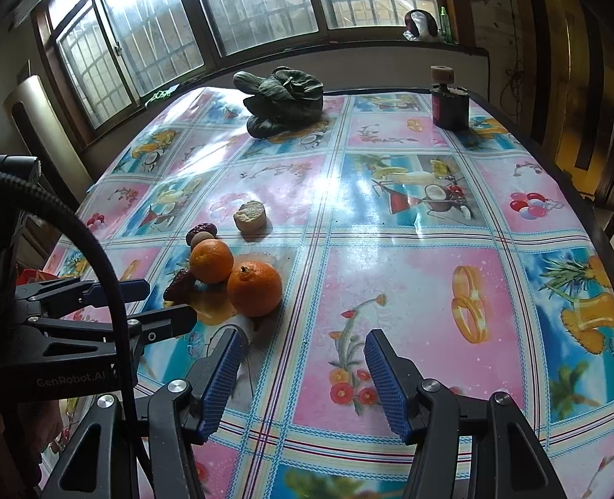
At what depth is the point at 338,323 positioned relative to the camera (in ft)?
0.478

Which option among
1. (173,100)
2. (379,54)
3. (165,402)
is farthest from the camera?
(173,100)

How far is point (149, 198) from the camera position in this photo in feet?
1.127

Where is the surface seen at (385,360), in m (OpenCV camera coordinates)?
(0.031, 0.042, 0.089)

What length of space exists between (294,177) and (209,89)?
0.443 metres

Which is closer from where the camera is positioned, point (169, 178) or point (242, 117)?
point (169, 178)

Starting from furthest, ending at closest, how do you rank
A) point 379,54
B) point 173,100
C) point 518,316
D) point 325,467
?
point 173,100, point 379,54, point 518,316, point 325,467

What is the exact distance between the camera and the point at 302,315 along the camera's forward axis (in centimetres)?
15.5

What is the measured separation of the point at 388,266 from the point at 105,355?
0.167 meters

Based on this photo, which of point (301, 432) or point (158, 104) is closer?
point (301, 432)

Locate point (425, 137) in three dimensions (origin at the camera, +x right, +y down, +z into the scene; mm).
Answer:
(154, -148, 290)

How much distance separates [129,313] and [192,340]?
85 mm

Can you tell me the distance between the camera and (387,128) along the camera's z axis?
1.062ft

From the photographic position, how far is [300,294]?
16.6cm

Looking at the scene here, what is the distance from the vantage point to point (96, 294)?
0.143m

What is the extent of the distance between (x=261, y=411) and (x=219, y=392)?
0.177 ft

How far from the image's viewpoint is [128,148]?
42.8 centimetres

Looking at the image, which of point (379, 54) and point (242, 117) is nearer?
point (242, 117)

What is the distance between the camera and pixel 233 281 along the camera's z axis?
5.74 inches

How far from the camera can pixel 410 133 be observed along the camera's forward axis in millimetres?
304

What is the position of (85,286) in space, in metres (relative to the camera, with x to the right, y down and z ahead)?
(-0.164, 0.024, 0.138)

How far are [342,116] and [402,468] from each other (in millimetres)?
441

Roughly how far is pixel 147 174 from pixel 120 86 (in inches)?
70.59
